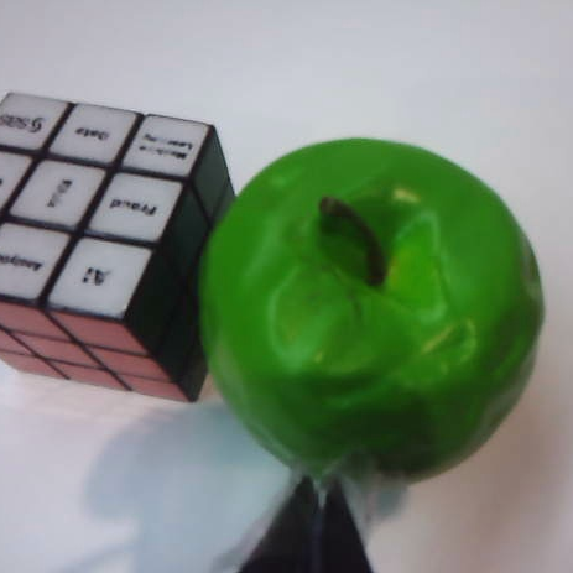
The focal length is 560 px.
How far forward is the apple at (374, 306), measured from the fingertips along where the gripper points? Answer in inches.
1.0
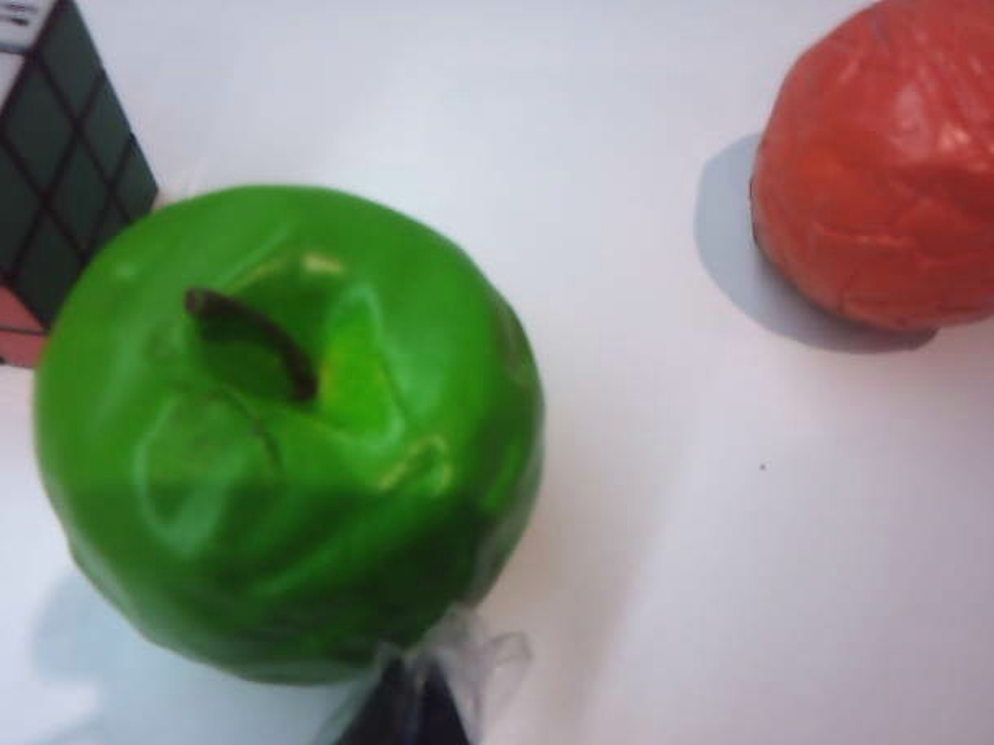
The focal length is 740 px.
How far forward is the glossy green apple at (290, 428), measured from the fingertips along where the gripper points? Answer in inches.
0.7
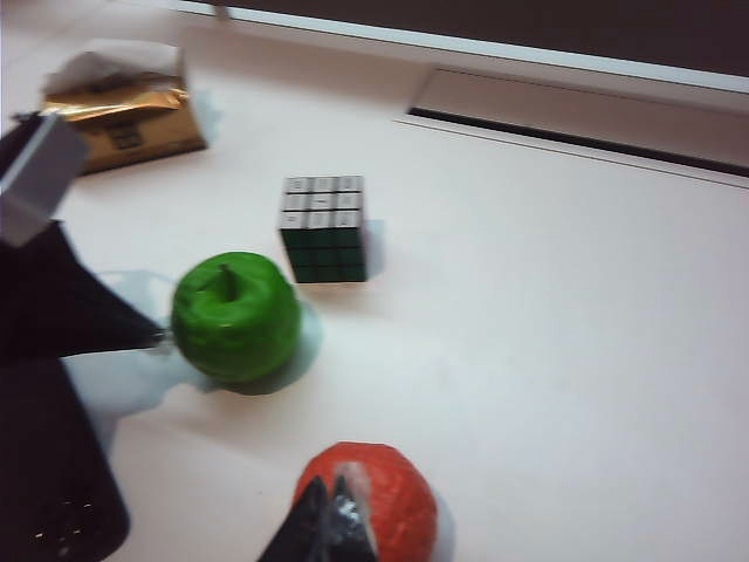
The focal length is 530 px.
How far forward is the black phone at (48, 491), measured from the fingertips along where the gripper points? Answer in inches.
5.2
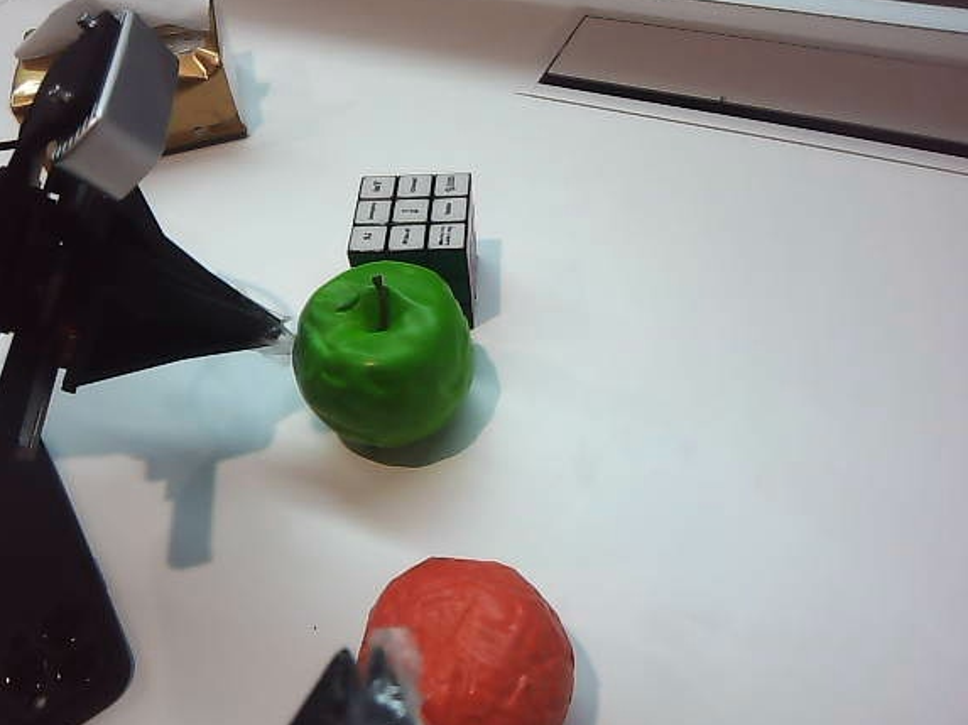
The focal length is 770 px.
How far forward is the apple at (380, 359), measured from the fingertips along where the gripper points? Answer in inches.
7.9
